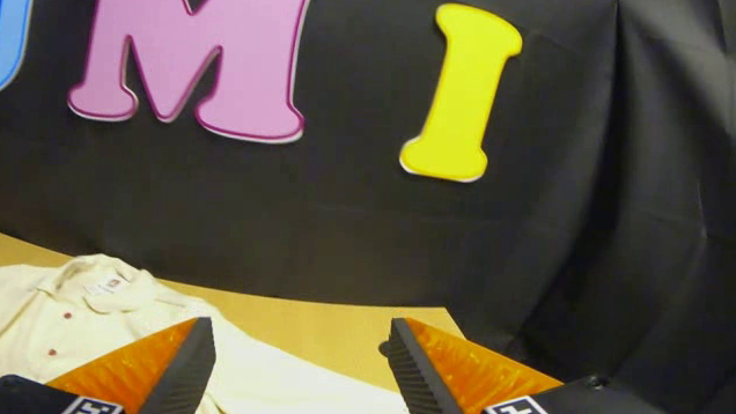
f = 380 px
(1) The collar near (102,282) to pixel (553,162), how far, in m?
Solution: Straight line: 0.801 m.
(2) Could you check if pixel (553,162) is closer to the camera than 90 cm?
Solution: yes
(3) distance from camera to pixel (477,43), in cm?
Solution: I'd say 48.7 cm.
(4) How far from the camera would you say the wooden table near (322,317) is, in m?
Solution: It's 0.561 m away.
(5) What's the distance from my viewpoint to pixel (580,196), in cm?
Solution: Depth: 66.4 cm.
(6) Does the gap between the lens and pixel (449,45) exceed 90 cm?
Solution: no
